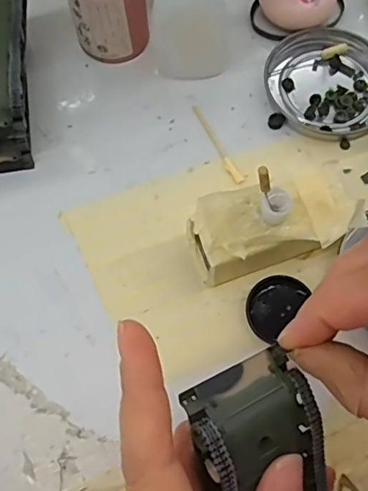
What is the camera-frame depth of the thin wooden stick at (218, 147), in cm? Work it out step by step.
Edge pixels: (192, 108), (241, 183)
Physical size across the line of sight ≈ 5.3 cm
Size in the image = √((241 − 192)² + (183 − 108)²) = 90 px
Focal length ≈ 530 px
Distance = focal length × physical size ÷ size in the image = 530 × 5.3 ÷ 90 = 31.2 cm
